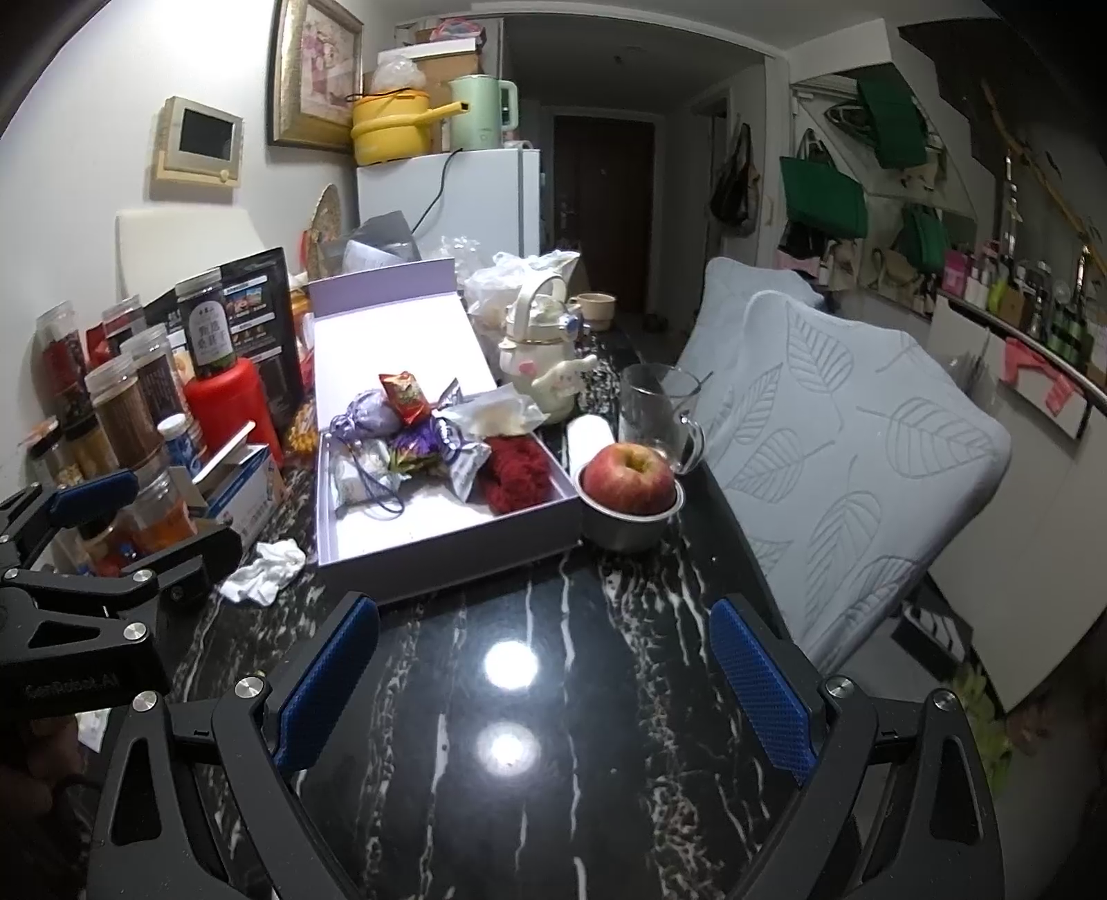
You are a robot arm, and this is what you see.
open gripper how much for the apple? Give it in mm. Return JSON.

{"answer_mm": 77}

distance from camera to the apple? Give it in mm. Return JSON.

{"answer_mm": 330}

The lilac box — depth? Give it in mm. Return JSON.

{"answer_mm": 552}

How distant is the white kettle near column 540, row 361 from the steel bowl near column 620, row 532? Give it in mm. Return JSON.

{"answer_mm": 244}

